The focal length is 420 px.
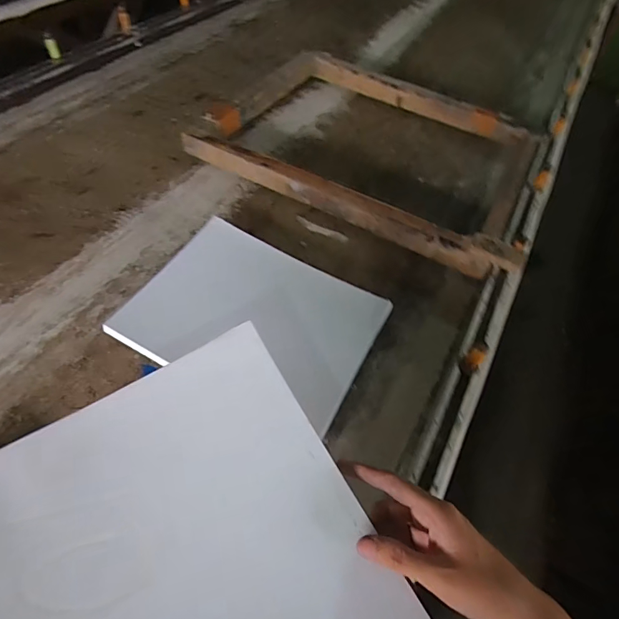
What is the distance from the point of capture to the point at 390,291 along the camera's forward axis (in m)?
0.559

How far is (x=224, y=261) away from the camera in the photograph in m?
0.517

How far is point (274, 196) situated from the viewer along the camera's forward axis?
2.160ft

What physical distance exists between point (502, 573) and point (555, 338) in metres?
1.605

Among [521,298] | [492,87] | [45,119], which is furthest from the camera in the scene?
[521,298]

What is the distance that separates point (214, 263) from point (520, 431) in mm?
992

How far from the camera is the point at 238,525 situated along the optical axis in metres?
0.282

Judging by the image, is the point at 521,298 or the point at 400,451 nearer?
the point at 400,451

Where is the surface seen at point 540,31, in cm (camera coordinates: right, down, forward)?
(65.4, -78.7, 117.8)

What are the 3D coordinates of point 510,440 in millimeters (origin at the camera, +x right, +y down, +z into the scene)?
(551, 359, 1144)

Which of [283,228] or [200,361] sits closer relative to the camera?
[200,361]

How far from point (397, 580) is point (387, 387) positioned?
22.4cm

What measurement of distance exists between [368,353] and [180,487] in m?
0.274

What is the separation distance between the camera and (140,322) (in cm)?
47.5

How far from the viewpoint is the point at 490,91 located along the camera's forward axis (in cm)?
90.9

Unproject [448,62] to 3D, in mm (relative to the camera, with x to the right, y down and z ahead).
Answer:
(331, -587, 988)

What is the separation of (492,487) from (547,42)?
1.228 m

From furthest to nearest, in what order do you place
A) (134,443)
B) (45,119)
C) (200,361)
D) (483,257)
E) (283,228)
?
(45,119)
(283,228)
(483,257)
(200,361)
(134,443)

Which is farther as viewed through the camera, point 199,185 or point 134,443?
point 199,185

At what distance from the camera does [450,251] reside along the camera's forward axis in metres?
0.557

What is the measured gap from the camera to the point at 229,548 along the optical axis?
0.900 feet

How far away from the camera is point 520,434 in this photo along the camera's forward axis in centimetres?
111.6

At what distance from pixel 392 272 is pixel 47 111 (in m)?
0.680
